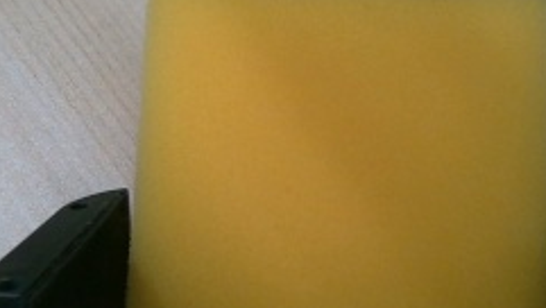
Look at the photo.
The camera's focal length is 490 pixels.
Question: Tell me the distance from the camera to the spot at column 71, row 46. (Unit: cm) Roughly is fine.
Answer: 12 cm

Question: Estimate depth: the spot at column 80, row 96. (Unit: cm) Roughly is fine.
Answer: 11 cm

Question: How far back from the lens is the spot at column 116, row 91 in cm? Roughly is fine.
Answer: 11 cm

